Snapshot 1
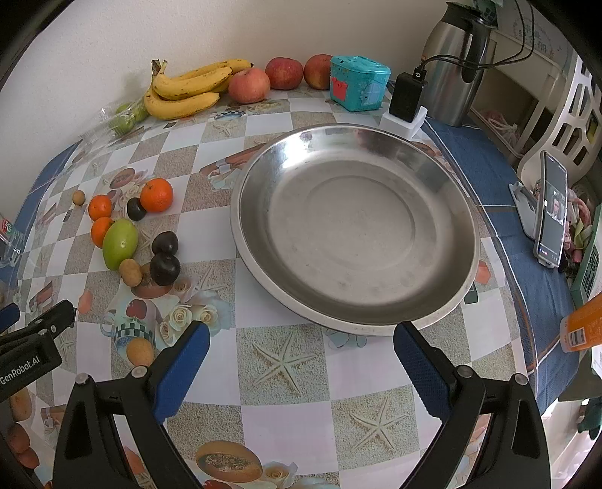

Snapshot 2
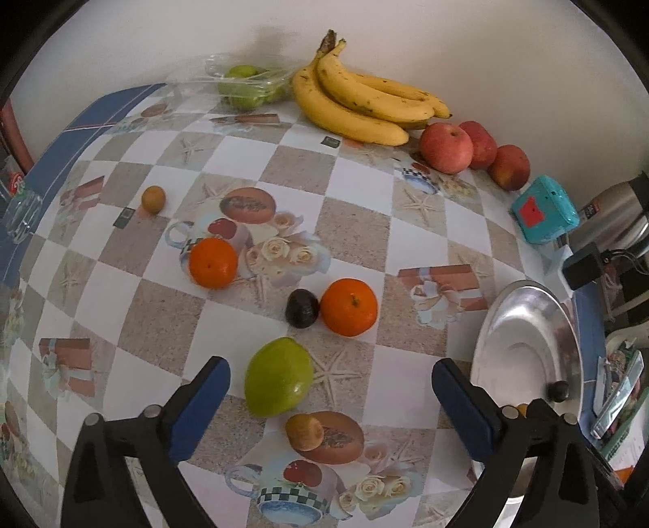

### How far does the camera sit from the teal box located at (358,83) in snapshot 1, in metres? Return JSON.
{"result_m": 0.263}

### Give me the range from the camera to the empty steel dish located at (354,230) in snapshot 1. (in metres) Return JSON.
{"result_m": 0.210}

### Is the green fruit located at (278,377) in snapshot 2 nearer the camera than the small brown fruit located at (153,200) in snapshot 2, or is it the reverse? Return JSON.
{"result": "green fruit"}

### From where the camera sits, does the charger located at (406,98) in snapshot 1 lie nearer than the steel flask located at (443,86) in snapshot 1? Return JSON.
{"result": true}

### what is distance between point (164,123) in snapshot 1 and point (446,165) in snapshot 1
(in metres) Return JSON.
{"result_m": 0.478}

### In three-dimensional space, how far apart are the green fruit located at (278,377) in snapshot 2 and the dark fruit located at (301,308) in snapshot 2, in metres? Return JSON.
{"result_m": 0.049}

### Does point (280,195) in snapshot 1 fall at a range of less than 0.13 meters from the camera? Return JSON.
{"result": false}

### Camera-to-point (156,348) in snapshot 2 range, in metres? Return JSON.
{"result_m": 0.150}

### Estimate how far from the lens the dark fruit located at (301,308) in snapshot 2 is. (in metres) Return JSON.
{"result_m": 0.163}

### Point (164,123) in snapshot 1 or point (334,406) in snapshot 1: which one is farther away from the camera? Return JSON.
{"result": "point (164,123) in snapshot 1"}

